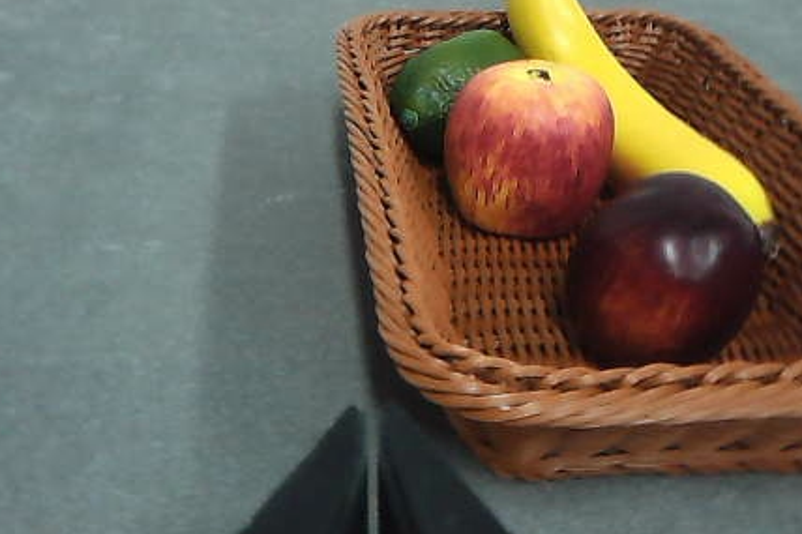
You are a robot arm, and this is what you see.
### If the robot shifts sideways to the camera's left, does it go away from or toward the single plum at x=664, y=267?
away from

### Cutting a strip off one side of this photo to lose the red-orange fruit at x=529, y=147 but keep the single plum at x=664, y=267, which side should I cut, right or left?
left

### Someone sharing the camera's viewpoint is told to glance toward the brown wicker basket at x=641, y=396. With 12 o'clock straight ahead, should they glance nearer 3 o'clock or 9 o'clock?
3 o'clock

